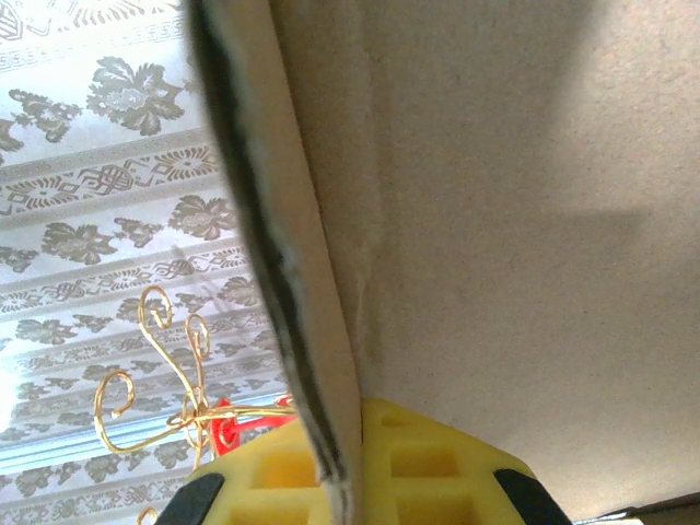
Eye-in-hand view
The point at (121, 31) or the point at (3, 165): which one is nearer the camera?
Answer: point at (121, 31)
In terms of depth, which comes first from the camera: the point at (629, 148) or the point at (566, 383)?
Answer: point at (629, 148)
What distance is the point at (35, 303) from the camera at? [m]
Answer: 0.508
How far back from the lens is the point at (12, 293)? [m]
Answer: 0.489
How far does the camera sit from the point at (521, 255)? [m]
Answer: 0.105
